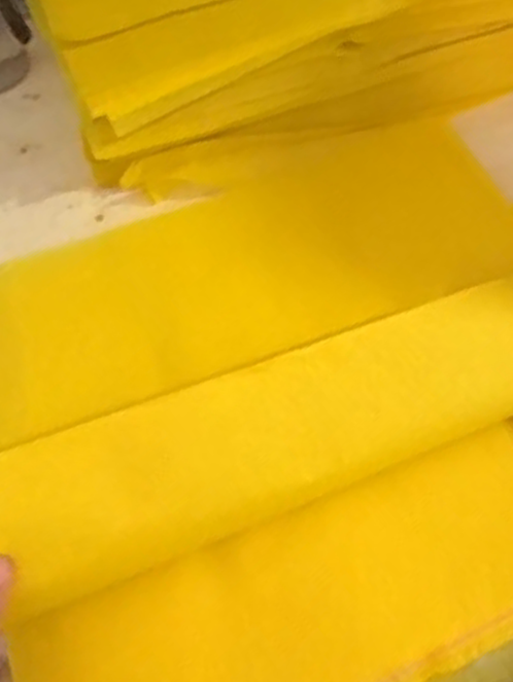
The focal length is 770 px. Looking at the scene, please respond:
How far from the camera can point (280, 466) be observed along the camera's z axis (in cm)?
40.5

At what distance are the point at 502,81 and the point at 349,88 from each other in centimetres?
13.1

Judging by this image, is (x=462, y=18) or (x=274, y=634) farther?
(x=462, y=18)

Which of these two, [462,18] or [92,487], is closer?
[92,487]

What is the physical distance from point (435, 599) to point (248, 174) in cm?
31.2

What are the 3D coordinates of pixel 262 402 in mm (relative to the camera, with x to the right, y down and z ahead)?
(4, 30, 403)

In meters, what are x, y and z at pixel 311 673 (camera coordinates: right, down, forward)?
(0.027, 0.153, 0.380)

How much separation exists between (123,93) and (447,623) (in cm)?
35.6

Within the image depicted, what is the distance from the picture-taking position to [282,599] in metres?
0.393

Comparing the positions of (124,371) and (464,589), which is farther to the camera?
(124,371)

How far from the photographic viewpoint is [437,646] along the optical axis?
1.236 ft

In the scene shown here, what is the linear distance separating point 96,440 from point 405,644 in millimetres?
176

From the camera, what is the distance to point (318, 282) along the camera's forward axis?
49.7cm

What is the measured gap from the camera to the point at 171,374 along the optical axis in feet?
1.581

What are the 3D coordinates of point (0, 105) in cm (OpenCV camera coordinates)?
(-21.3, -19.9, 65.7)

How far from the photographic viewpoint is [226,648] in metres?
0.386

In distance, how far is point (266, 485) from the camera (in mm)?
404

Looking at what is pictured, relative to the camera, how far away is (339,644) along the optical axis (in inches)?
15.09

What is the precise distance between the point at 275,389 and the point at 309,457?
0.039 metres

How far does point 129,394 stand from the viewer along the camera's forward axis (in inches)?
18.86

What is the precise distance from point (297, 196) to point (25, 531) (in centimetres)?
27.3
